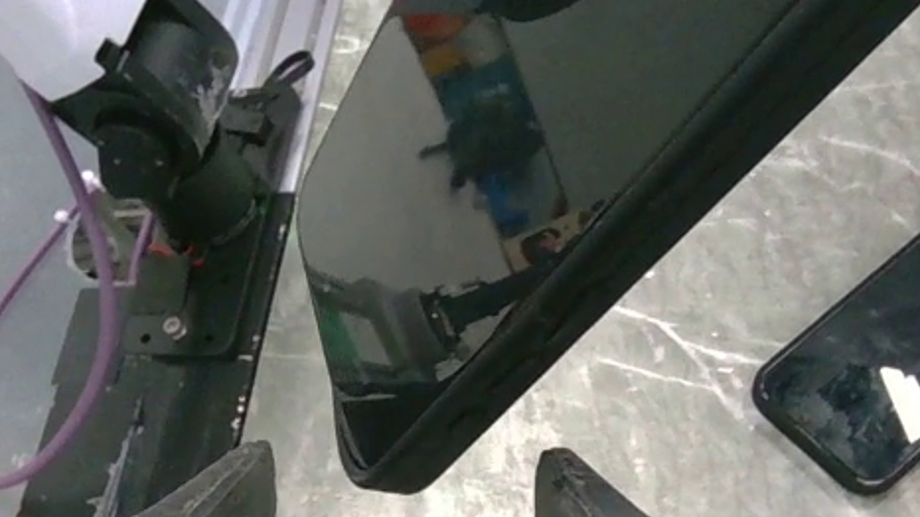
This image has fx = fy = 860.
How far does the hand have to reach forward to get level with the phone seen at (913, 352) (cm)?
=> 17.3 cm
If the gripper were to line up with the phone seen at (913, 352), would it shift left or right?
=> Right
